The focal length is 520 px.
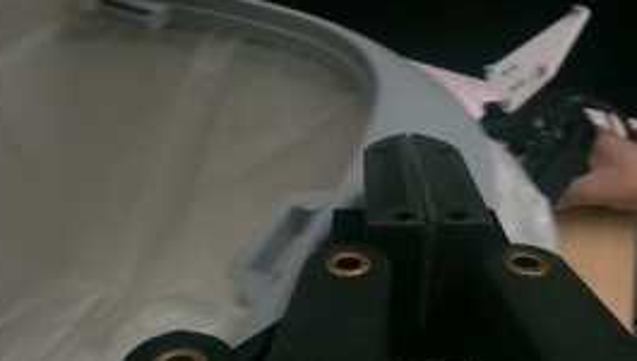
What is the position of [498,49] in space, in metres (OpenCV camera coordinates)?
(0.420, -0.305, 1.178)

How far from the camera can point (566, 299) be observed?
2.44 inches

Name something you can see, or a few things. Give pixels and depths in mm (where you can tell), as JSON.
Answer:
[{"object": "thin white plastic bag", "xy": [30, 261]}, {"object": "bin", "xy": [330, 56], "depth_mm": 193}]

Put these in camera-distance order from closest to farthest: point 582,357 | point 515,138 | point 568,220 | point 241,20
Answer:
1. point 582,357
2. point 241,20
3. point 515,138
4. point 568,220

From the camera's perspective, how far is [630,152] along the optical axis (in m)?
0.39

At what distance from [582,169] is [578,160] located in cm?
1.2

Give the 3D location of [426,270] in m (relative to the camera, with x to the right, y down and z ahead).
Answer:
(0.017, 0.014, 0.079)

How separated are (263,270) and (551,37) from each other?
334mm

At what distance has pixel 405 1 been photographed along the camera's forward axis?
4.012 ft

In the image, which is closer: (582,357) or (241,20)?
(582,357)

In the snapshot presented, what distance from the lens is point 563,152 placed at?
1.244 feet

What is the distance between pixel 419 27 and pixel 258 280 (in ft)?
4.04

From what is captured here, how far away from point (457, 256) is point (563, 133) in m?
0.35

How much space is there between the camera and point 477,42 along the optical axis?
46.98 inches

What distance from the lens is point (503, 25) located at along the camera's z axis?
3.744 feet

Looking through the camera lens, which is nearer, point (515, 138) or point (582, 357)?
point (582, 357)

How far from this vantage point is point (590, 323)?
2.28 inches

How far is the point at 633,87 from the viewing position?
1.08m
